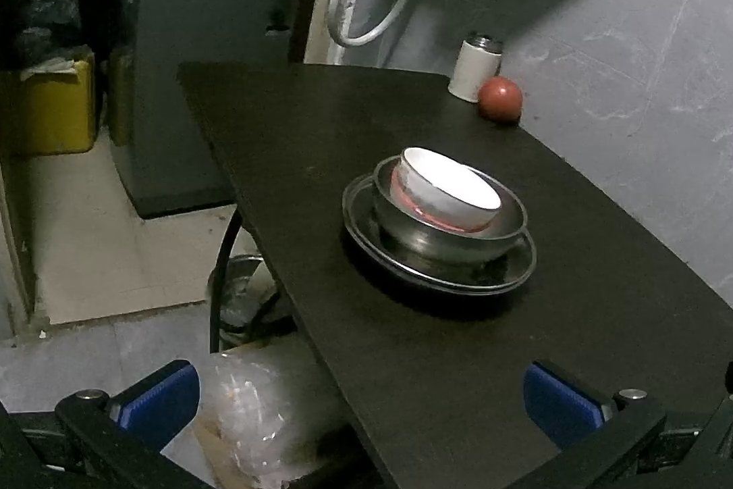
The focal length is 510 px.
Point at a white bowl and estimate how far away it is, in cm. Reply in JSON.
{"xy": [443, 190], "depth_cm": 35.5}
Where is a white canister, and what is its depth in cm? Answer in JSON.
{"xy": [481, 53], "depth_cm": 75.0}
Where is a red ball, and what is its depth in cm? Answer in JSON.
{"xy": [499, 96], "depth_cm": 72.0}
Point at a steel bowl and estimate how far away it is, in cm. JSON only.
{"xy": [466, 248], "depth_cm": 36.3}
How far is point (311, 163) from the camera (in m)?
0.508
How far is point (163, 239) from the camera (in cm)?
147.5
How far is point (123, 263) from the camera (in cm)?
135.4
